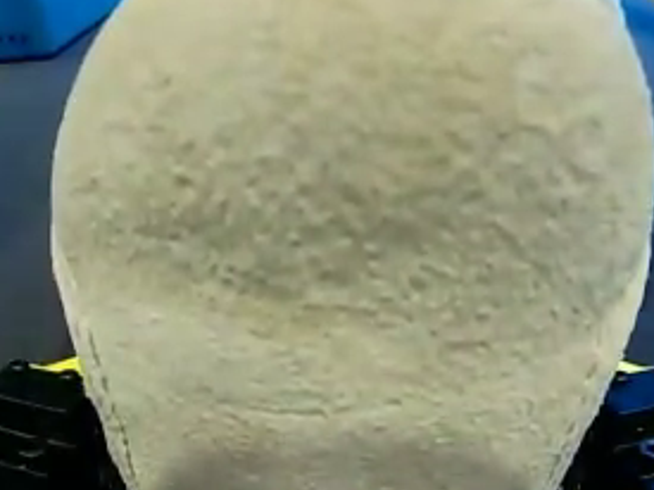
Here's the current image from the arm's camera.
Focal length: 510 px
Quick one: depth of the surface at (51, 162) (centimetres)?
approximately 21.9 cm
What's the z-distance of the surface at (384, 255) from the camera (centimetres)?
approximately 4.6 cm
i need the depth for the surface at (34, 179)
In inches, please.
approximately 8.2 in
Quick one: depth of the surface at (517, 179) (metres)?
approximately 0.044 m
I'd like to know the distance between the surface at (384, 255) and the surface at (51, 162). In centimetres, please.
approximately 22.5 cm
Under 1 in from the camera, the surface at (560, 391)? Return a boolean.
false
